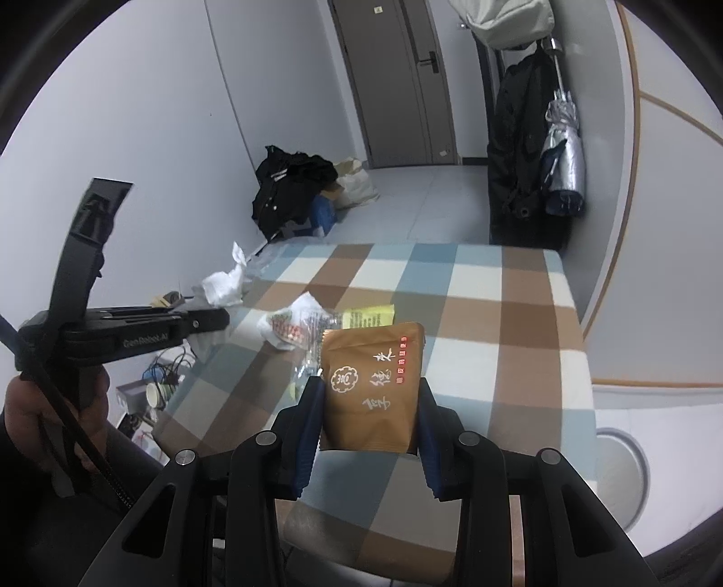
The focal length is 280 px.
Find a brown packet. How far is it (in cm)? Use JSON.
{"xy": [373, 367], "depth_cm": 10.6}
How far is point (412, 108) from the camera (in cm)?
189.8
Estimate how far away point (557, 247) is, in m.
0.451
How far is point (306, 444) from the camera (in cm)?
7.7
